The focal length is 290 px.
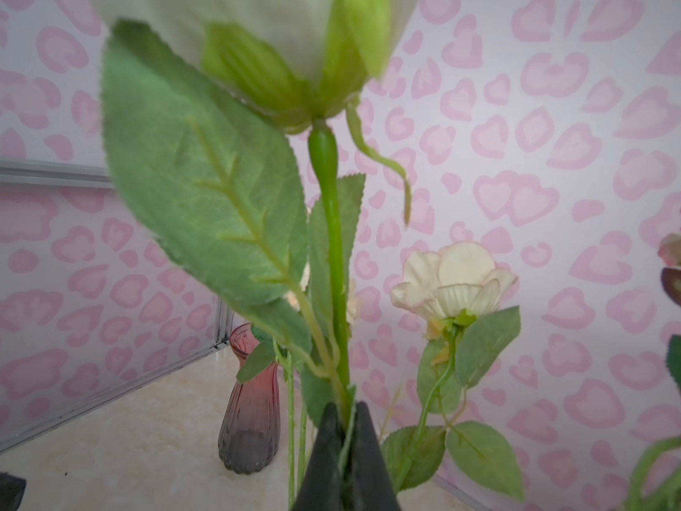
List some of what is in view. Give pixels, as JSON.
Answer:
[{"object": "rose stem", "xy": [331, 222]}]

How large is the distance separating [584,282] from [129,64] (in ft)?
1.81

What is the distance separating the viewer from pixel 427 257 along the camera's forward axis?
0.22m

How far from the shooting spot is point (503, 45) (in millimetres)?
449

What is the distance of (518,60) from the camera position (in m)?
0.44

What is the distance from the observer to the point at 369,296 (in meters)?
0.60

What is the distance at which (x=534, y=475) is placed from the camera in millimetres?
476

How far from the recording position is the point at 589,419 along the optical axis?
1.420 feet

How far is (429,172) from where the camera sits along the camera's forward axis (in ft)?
1.72

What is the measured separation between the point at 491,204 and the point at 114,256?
709 millimetres

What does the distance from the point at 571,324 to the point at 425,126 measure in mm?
384

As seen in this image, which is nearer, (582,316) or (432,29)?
(582,316)

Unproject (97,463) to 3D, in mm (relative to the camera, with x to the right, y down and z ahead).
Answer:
(-376, 302, 444)

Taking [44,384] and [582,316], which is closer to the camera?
[582,316]

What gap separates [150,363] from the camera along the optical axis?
0.69 m

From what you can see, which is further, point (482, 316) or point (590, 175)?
point (590, 175)

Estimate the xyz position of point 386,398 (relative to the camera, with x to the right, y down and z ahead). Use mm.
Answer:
(99, 284, 604)

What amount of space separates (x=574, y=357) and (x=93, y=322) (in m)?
0.86
